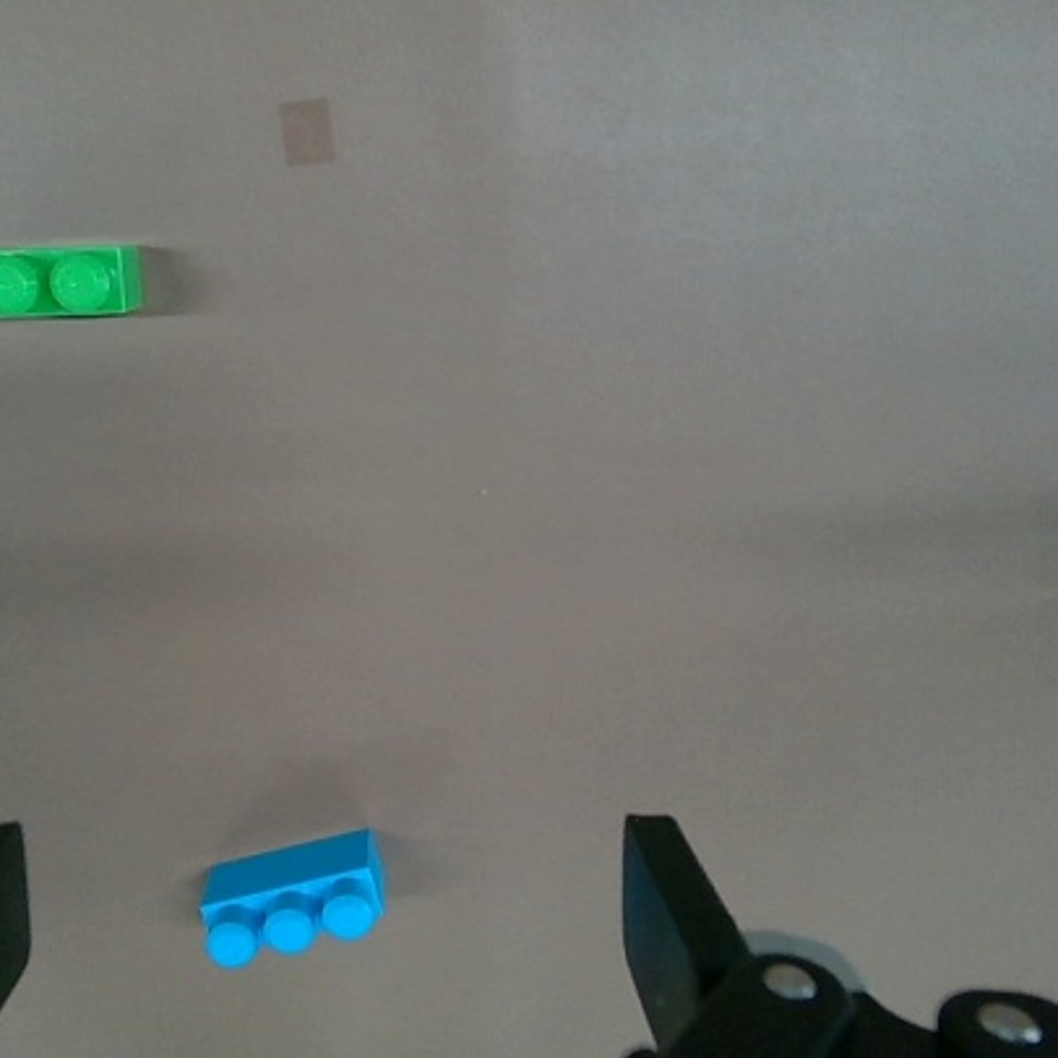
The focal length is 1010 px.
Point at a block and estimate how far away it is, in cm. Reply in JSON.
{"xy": [290, 895], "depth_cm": 54.0}
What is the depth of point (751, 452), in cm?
53.0
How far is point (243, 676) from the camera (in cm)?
55.2
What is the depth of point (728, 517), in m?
0.537
